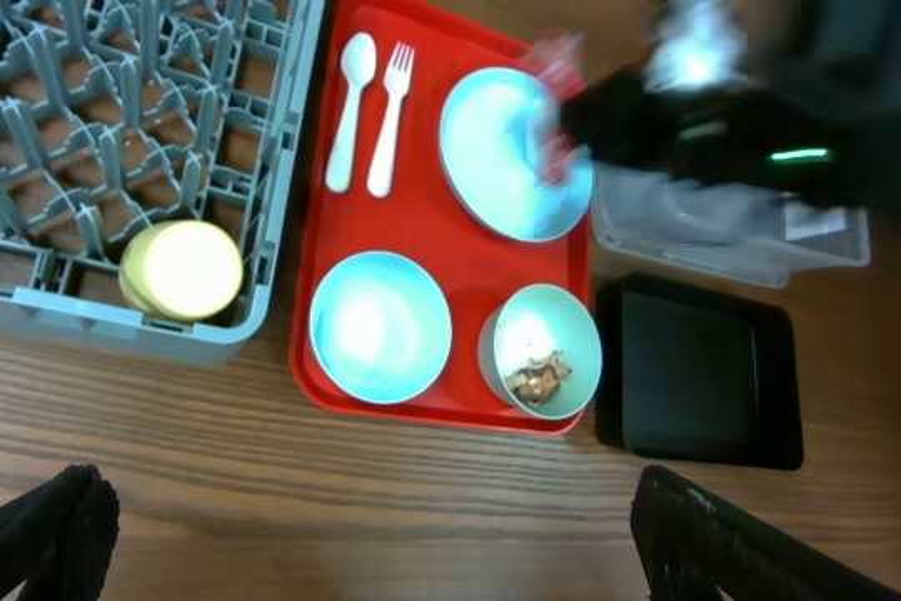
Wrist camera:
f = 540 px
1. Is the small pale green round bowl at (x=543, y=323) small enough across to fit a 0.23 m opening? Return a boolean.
True
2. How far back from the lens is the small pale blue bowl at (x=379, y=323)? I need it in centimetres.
~46.7 cm.
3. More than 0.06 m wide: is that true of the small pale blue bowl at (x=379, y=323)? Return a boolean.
True
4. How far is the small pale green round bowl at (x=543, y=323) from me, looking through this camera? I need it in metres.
~0.522 m.
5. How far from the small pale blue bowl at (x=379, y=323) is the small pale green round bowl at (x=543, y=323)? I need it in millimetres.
~168 mm.
